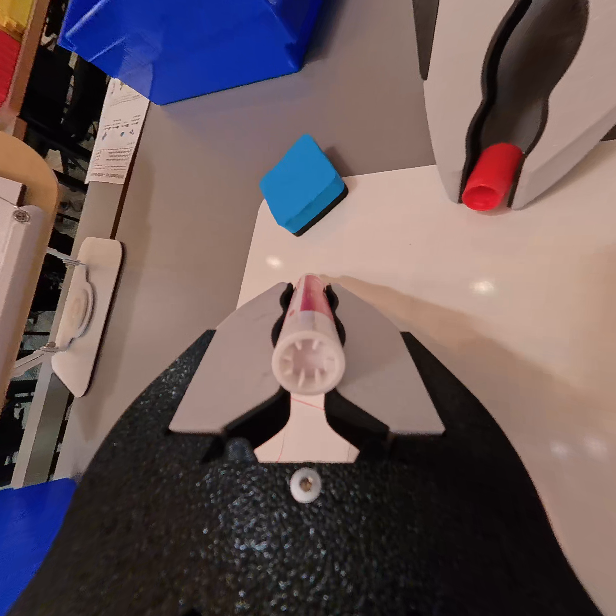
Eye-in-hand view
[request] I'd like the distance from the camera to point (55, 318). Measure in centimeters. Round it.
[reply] 47 centimeters or so.
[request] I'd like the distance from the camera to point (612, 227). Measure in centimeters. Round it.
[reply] 11 centimeters or so.
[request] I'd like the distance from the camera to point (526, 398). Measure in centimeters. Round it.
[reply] 11 centimeters or so.
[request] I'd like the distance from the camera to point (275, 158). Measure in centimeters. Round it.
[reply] 22 centimeters or so.
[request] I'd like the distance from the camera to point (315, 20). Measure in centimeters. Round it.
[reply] 22 centimeters or so.
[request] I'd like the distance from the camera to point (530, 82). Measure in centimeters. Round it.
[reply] 13 centimeters or so.
